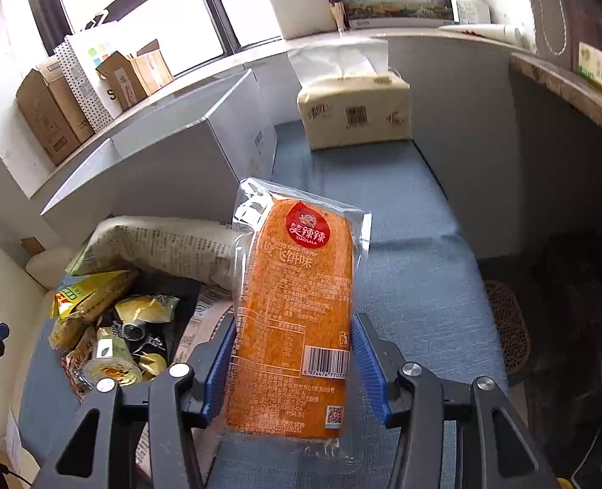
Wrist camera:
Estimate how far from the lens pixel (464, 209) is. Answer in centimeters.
53 centimeters
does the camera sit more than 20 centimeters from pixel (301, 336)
no
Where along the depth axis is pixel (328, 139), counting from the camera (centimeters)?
31 centimeters
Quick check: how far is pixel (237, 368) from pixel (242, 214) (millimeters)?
82 millimeters
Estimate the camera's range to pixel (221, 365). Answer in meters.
0.08 meters
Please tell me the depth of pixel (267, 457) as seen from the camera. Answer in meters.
0.12 meters
